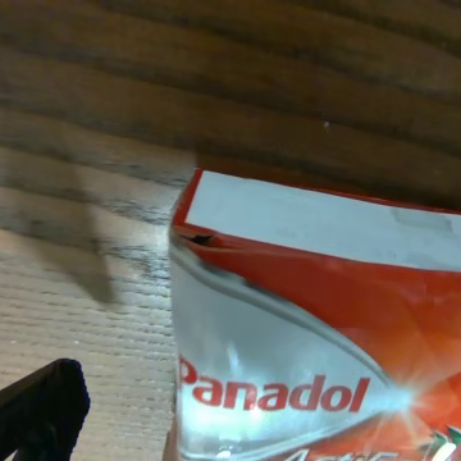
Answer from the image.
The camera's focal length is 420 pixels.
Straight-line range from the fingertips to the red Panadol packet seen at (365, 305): 3.7 cm.
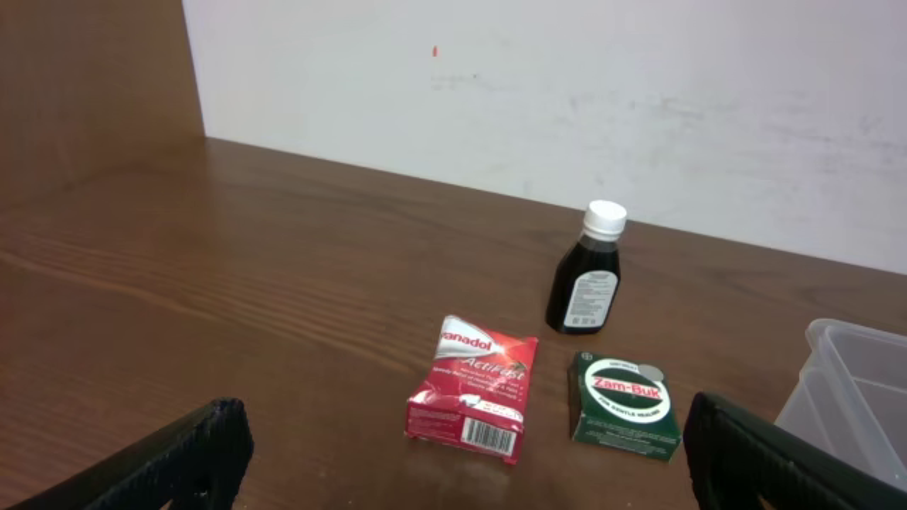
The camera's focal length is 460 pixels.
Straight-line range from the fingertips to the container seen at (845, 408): 21.1 cm.
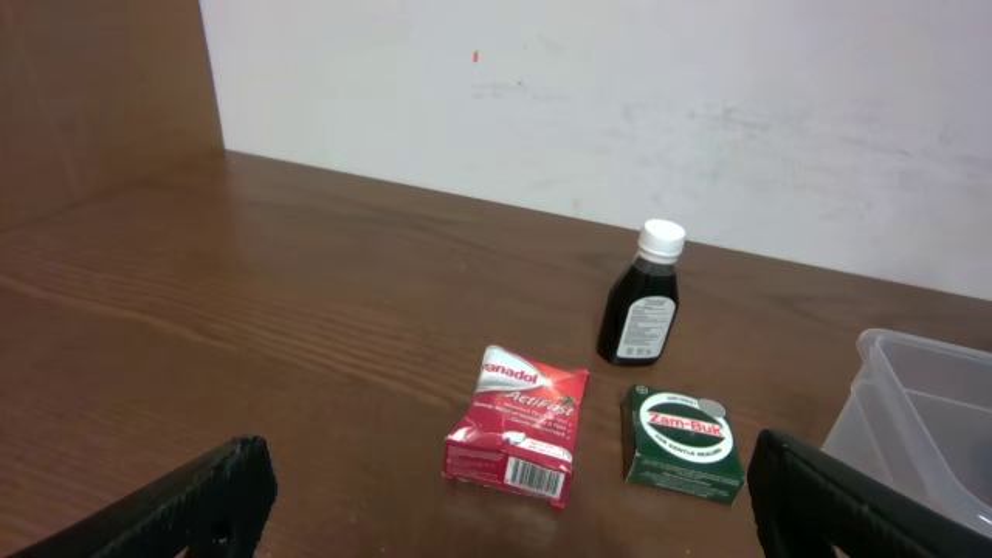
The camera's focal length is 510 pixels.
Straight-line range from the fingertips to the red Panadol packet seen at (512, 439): 17.9 cm.
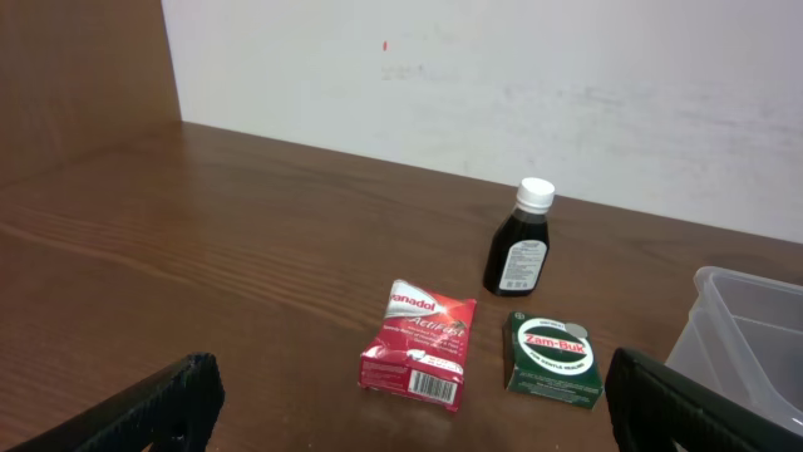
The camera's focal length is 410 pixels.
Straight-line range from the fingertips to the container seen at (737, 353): 22.2 cm.
